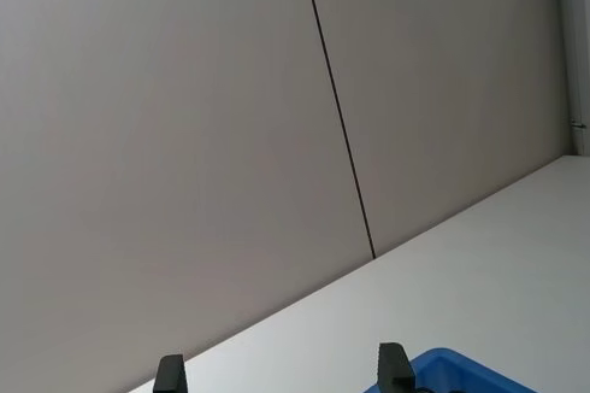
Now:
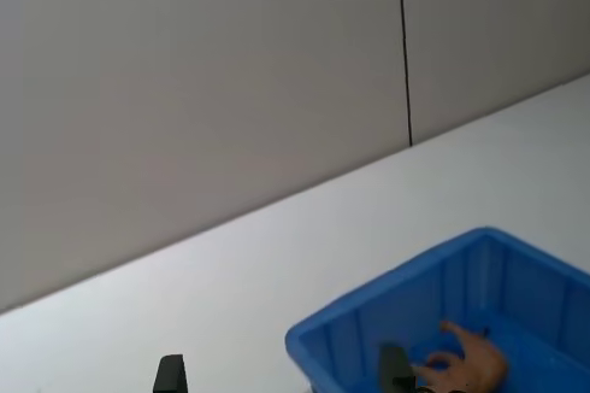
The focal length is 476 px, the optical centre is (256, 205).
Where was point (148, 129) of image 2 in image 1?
[112, 271]
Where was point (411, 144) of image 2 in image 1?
[374, 256]
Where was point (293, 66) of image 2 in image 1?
[249, 198]
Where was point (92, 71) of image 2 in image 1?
[54, 223]
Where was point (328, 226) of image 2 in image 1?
[296, 351]
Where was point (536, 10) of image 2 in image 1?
[469, 124]
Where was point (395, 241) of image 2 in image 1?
[363, 363]
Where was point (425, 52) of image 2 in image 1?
[373, 171]
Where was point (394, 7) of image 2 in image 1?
[337, 136]
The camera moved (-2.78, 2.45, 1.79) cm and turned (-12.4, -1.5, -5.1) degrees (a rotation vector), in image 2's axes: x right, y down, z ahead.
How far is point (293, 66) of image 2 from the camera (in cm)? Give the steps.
In image 1: (249, 198)
Lens distortion: small
With the camera's turn undone = (249, 198) rotated by (12.4, 1.5, 5.1) degrees = (267, 93)
Shift in y = 93 - 66 = 27 px
Pixels from centre = 93 - 205 = -112 px
Depth = (focal length * move down - pixels from centre * move ahead) / shift = (476 * 2.45 - (-112) * 1.79) / 27 = (1166.2 - (-200.48)) / 27 = 1366.68 / 27 = 50.6 cm
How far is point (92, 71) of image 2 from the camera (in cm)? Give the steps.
In image 1: (54, 223)
Lens distortion: small
With the camera's turn undone = (54, 223) rotated by (12.4, 1.5, 5.1) degrees = (69, 102)
Shift in y = 102 - 71 = 31 px
Pixels from centre = 102 - 205 = -103 px
Depth = (focal length * move down - pixels from centre * move ahead) / shift = (476 * 2.45 - (-103) * 1.79) / 31 = (1166.2 - (-184.37)) / 31 = 1350.57 / 31 = 43.6 cm
